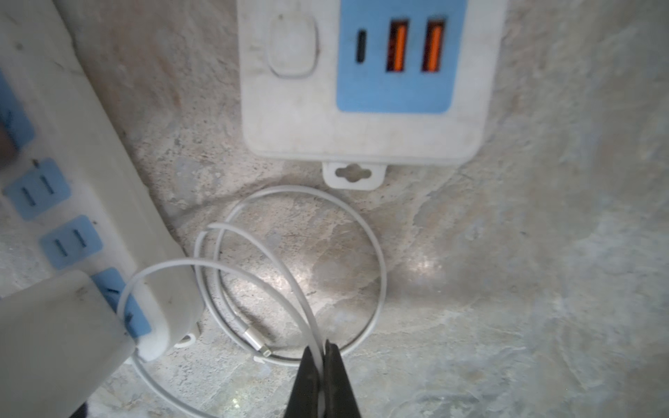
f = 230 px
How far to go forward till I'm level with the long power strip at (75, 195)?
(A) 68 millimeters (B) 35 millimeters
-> B
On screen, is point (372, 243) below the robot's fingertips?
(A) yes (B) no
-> B
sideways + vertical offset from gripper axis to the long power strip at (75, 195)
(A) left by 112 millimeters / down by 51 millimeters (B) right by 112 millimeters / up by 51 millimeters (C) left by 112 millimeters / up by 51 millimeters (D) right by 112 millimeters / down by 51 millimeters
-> C
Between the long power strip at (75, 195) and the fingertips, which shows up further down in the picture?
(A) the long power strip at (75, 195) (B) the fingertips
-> B
